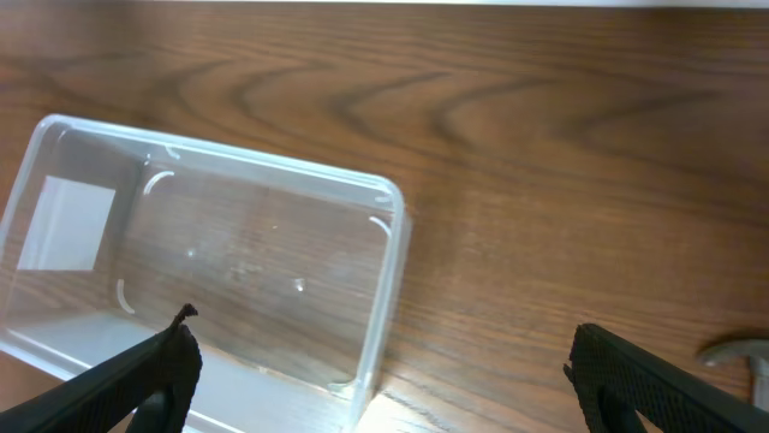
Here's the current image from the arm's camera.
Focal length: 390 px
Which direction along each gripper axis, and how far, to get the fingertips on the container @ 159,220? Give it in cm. In the end effector's own frame, reaching the container @ 159,220 takes a move of 22.7 cm to the left, 9.7 cm down and 28.1 cm forward.
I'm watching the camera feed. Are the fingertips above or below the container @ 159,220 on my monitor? The fingertips appear below the container @ 159,220 in the frame.
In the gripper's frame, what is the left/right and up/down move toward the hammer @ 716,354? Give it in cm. To center the hammer @ 716,354 on the tool axis, the gripper moves 22.5 cm to the right and 12.2 cm down.
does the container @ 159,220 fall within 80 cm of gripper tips yes
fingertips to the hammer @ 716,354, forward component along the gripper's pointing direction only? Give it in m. The hammer @ 716,354 is 0.127 m ahead.
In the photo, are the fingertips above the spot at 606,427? Yes.
